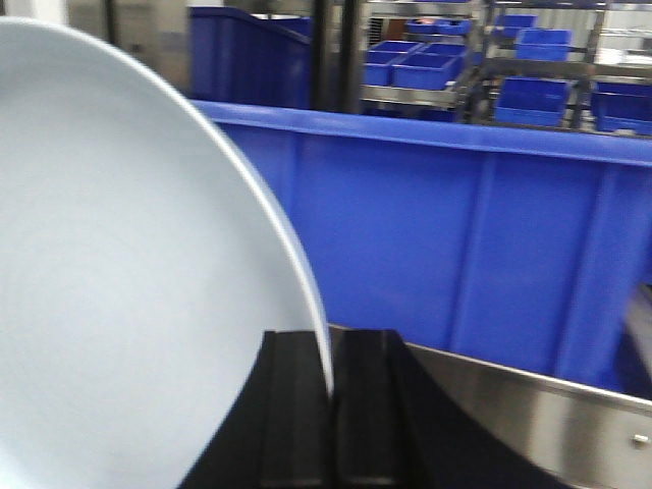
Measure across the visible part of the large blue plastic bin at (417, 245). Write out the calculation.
Actual size ≈ 15.7 cm
Opposite edges: (409, 340), (428, 122)
Apparent size = sqrt((428 - 409)^2 + (340 - 122)^2) = 219 px
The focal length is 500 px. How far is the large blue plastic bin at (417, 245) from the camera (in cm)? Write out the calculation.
Distance from the camera = focal length * actual size / apparent size = 500 * 15.7 / 219 = 35.8 cm
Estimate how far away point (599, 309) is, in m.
0.319
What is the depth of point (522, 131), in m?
0.299
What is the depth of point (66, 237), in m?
0.167
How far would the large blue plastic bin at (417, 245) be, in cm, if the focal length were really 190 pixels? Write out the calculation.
Distance from the camera = focal length * actual size / apparent size = 190 * 15.7 / 219 = 13.6 cm
